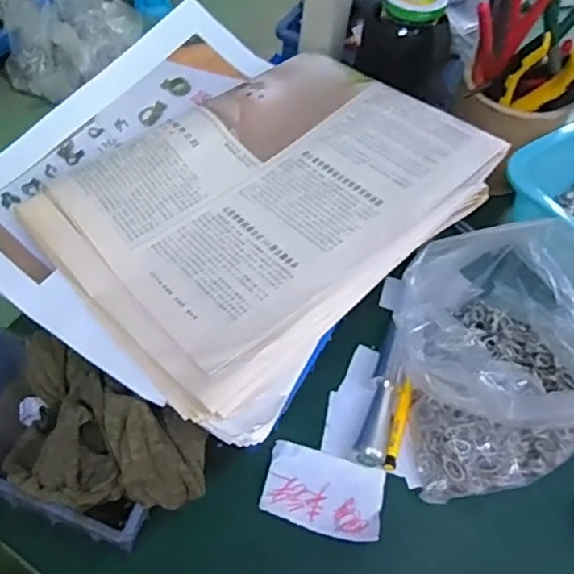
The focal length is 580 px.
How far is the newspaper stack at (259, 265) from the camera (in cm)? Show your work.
Opposite edges: (176, 410), (505, 141)
Actual size ≈ 28.9 cm
Apparent size = sqrt((505 - 176)^2 + (410 - 141)^2) = 425 px
Depth = focal length * actual size / apparent size = 580 * 28.9 / 425 = 39.4 cm
